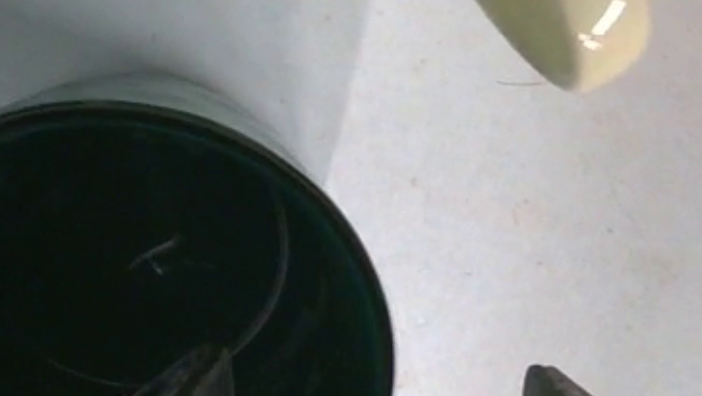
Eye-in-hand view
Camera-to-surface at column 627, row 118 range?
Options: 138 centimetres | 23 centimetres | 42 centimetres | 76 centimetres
23 centimetres
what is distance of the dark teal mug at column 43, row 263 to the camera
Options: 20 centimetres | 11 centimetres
20 centimetres
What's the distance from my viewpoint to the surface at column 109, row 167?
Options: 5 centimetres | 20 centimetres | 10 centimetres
20 centimetres
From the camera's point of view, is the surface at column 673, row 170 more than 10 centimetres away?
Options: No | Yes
Yes
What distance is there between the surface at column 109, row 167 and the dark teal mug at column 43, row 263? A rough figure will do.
3 centimetres
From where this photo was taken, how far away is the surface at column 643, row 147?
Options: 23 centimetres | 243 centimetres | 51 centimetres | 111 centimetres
23 centimetres
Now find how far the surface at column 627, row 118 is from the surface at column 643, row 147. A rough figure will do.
1 centimetre
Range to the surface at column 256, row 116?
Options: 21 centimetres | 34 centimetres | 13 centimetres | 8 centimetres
21 centimetres
